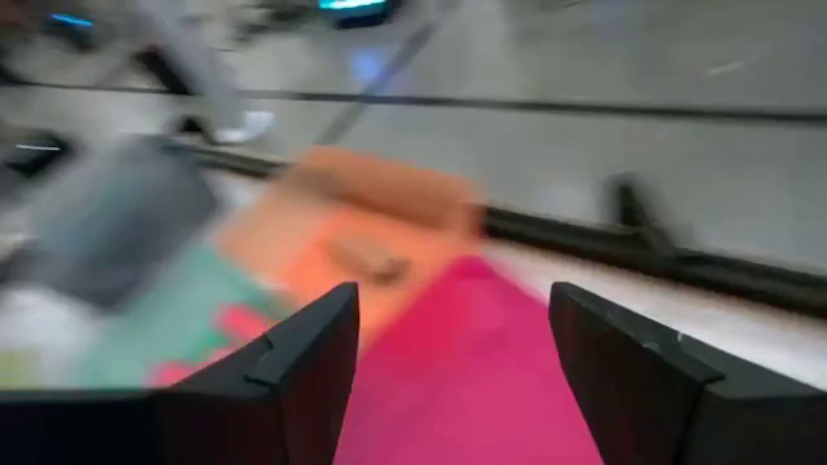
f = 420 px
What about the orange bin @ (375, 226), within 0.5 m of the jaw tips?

Yes.

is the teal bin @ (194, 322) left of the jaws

Yes.

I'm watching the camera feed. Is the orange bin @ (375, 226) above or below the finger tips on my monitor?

Above.

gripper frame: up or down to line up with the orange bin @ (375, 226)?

Down.

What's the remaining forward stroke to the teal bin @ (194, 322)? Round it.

Approx. 0.24 m.

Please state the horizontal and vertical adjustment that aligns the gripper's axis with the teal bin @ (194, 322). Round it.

Left by 0.21 m, then down by 0.16 m.

